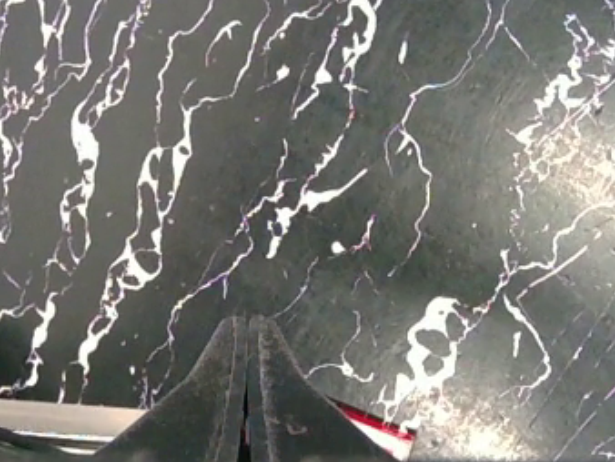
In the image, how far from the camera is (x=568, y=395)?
30.9 cm

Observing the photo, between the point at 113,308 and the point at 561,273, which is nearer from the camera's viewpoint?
the point at 561,273

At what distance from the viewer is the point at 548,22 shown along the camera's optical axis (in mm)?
314

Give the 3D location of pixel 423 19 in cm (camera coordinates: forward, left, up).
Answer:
(33.2, -5.2, 9.7)

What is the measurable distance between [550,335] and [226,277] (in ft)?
0.510

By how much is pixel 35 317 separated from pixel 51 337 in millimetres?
16

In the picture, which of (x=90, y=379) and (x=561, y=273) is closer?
(x=561, y=273)

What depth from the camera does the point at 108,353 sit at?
38.6cm

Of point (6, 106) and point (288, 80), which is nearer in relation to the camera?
point (288, 80)

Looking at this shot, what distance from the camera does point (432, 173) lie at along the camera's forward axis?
33.0 centimetres

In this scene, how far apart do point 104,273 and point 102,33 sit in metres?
0.133

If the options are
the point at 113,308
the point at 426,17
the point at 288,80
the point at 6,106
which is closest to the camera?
the point at 426,17

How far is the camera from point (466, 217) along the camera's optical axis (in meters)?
0.324

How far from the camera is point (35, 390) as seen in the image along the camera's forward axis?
403mm

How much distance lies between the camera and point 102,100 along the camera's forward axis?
0.390 metres

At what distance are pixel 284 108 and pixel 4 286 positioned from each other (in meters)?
0.201

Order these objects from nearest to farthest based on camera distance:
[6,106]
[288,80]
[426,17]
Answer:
[426,17] → [288,80] → [6,106]

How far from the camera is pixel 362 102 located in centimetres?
34.1

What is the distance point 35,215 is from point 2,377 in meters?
0.100

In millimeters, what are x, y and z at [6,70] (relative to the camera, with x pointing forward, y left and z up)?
(413, 179, 96)

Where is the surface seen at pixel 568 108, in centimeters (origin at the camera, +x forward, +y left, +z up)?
(31.1, -11.0, 5.2)

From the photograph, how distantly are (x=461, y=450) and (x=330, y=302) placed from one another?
3.50 inches

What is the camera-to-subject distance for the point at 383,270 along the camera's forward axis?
336mm
